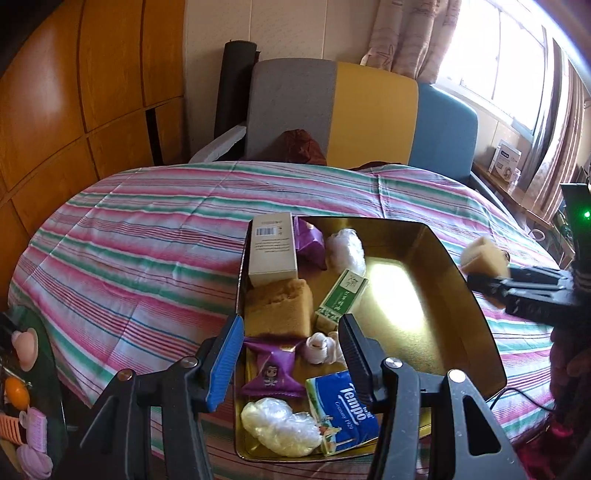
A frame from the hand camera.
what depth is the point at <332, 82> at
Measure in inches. 29.2 inches
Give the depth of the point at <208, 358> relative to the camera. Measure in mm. 79 millimetres
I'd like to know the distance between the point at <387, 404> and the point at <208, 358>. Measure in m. 0.069 metres
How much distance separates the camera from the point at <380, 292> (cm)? 28.3 centimetres
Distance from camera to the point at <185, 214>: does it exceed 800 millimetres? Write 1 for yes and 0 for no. 0
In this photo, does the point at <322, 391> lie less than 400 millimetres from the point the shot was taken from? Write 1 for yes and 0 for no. 1
